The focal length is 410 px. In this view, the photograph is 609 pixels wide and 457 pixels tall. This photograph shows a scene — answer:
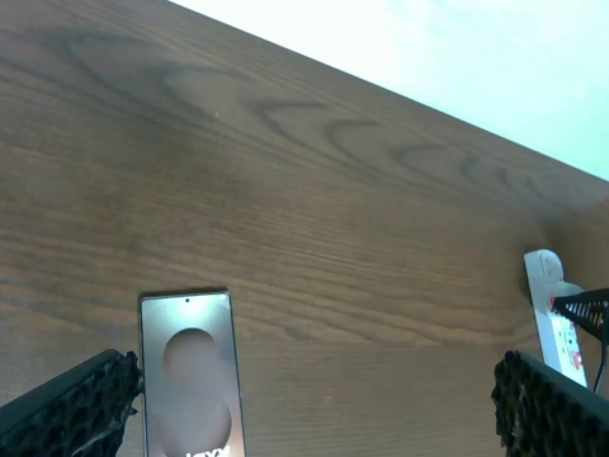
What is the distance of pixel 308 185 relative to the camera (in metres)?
0.467

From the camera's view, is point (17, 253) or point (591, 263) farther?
point (591, 263)

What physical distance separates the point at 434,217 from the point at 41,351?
0.457m

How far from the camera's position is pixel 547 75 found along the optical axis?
1.837ft

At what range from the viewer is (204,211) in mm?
398

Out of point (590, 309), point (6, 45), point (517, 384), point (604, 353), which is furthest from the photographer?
point (604, 353)

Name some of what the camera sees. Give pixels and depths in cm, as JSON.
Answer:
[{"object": "phone", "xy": [190, 380], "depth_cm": 33.9}, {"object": "pale wall", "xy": [480, 64], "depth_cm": 54.2}]

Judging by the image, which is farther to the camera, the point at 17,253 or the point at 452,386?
the point at 452,386

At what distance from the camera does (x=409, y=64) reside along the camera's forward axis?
542 millimetres

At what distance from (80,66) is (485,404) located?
574mm

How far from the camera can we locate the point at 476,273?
1.838 ft

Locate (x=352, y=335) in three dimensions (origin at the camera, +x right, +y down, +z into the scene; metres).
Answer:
(0.051, 0.113, 0.435)

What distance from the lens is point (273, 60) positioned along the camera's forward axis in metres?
0.498

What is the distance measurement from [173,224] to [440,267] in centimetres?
33.8

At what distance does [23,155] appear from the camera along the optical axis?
33.7 centimetres

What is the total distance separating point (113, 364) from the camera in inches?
3.53

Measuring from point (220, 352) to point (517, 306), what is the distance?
1.452ft

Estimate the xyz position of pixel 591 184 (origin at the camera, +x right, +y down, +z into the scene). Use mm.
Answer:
(588, -90, 816)
